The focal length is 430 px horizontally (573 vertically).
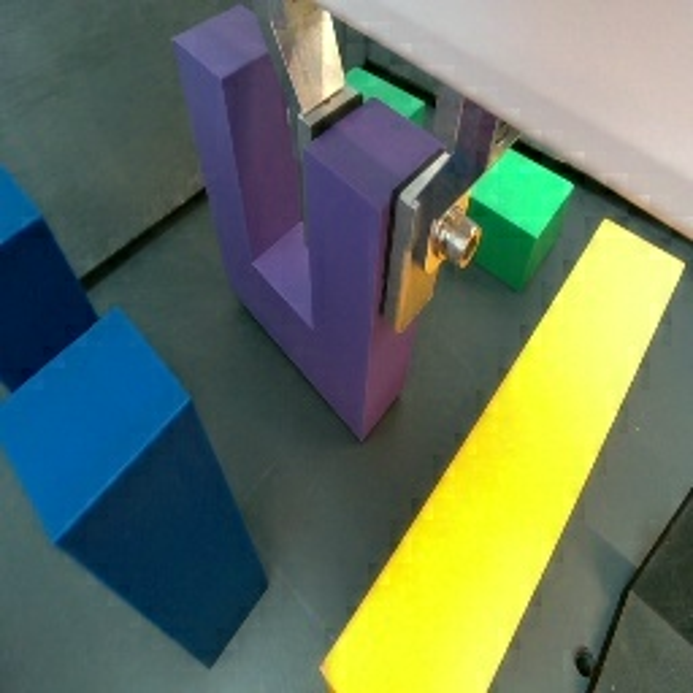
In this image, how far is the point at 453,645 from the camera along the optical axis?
0.120 m

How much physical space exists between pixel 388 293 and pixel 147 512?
83 millimetres

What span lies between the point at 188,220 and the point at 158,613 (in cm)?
20.4

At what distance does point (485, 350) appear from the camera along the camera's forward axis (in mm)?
217

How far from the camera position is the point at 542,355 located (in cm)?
16.8

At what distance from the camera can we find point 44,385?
0.289 feet

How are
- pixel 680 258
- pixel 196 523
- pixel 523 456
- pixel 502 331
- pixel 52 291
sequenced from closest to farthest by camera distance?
pixel 196 523 → pixel 52 291 → pixel 523 456 → pixel 502 331 → pixel 680 258

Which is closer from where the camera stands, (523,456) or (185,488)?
(185,488)

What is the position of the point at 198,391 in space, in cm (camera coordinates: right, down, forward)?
(-6.9, 1.5, 20.9)

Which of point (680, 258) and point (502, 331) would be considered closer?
point (502, 331)

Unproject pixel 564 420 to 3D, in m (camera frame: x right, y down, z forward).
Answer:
(0.083, 0.020, 0.154)

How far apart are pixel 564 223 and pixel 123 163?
269 mm

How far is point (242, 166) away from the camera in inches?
6.83

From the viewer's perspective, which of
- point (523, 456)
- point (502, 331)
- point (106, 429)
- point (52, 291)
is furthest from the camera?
point (502, 331)

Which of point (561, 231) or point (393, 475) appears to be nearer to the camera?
point (393, 475)

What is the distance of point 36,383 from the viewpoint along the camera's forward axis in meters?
0.089

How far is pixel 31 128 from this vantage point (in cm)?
22.5

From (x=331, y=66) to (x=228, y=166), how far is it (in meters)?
0.062

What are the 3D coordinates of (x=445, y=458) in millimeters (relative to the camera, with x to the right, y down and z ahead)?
(48, 37, 189)

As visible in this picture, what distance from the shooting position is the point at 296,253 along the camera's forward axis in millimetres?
204

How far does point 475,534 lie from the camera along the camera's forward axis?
0.443 feet

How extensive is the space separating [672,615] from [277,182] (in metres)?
0.198

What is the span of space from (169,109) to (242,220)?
0.400 ft
